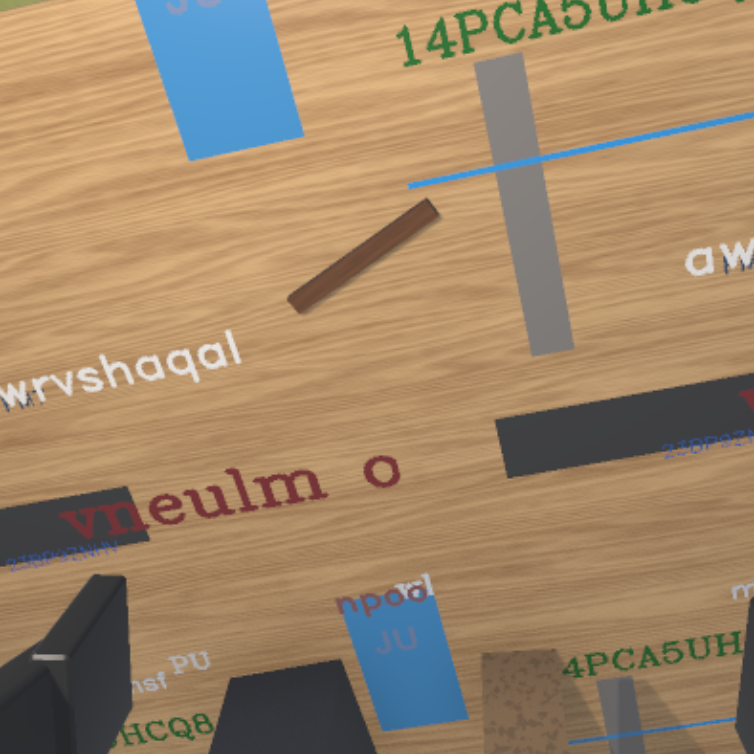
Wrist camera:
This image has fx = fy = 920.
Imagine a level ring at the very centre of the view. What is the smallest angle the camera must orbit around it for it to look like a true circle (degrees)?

29 deg

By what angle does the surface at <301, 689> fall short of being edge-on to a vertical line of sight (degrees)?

0 deg

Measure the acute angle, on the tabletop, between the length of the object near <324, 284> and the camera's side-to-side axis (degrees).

38 deg

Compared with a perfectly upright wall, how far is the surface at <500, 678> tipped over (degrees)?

0 deg

